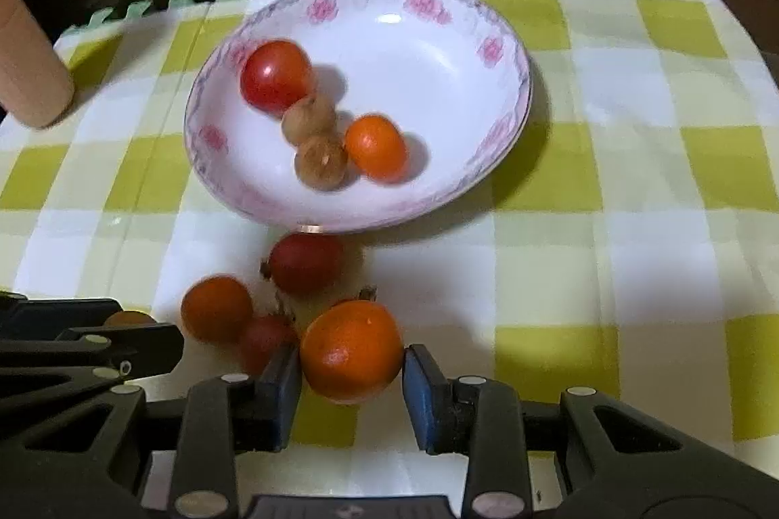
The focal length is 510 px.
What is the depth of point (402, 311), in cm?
22.0
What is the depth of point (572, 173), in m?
0.233
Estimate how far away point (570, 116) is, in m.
0.248
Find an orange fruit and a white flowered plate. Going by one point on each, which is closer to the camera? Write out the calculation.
Orange fruit: at (350, 350), depth: about 13.0 cm
White flowered plate: at (410, 51), depth: about 28.2 cm
Compare the depths: 13.0 < 28.2
Closer to the camera: orange fruit
